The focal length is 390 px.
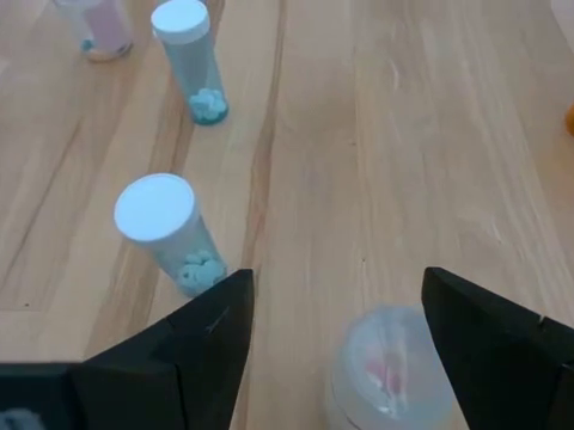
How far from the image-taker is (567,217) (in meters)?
0.181

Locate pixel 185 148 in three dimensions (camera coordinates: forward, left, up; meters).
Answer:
(0.219, 0.057, 0.037)

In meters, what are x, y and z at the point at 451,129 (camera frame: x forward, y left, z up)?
(0.213, -0.092, 0.048)

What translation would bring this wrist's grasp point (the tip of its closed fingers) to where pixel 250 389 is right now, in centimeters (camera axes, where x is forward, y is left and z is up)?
(4.5, 2.9, -5.1)

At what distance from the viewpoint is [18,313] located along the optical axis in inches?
6.95

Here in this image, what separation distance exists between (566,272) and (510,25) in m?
0.179

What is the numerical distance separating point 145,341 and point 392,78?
220mm

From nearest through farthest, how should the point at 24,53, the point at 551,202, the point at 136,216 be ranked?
1. the point at 136,216
2. the point at 551,202
3. the point at 24,53

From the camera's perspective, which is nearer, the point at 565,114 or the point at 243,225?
the point at 243,225

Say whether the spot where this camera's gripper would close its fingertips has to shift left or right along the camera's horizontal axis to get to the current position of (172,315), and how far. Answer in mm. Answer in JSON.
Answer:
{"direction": "left", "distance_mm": 36}

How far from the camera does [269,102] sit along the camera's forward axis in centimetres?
23.3

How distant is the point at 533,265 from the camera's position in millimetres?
170

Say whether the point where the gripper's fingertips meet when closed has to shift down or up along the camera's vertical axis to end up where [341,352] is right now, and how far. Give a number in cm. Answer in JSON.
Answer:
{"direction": "down", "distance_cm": 3.8}

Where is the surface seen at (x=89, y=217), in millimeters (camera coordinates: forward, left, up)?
(200, 101, -2)

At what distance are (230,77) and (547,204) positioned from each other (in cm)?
19.4

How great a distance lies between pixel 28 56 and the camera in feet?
0.888

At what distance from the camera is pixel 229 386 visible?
82 millimetres

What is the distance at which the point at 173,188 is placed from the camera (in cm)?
13.0

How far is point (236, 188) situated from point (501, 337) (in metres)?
0.154

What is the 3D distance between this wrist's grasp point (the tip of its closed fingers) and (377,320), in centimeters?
6.2

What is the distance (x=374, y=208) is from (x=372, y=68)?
103mm

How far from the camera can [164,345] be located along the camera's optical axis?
63 millimetres

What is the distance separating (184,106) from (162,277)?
0.110m

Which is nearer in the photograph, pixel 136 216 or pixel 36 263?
pixel 136 216

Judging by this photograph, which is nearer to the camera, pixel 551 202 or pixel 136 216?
pixel 136 216

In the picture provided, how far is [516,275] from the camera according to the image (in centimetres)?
16.9

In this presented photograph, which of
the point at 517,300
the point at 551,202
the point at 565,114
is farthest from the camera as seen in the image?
the point at 565,114
